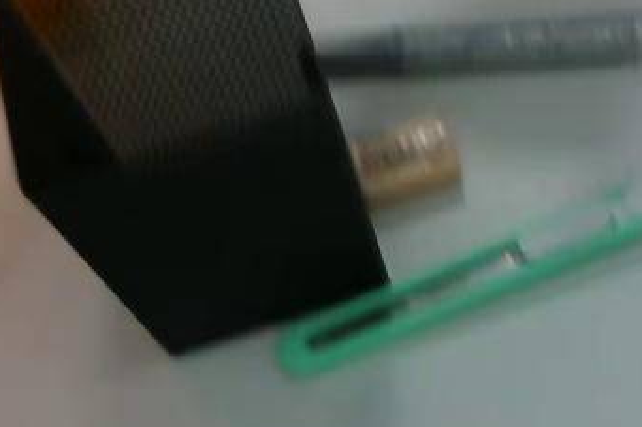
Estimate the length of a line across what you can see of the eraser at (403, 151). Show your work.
Real size ≈ 2.5 cm
Endpoints: (396, 126), (418, 198)
Apparent size = √((418 - 396)² + (198 - 126)²) = 75 px
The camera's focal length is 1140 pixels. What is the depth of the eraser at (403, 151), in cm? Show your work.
Depth = focal length · real size / apparent size = 1140 · 2.5 / 75 = 38.0 cm
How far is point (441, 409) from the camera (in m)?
0.340
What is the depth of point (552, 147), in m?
0.370
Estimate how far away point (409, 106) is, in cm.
38.6
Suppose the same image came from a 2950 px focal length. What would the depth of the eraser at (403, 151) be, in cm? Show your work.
Depth = focal length · real size / apparent size = 2950 · 2.5 / 75 = 98.3 cm
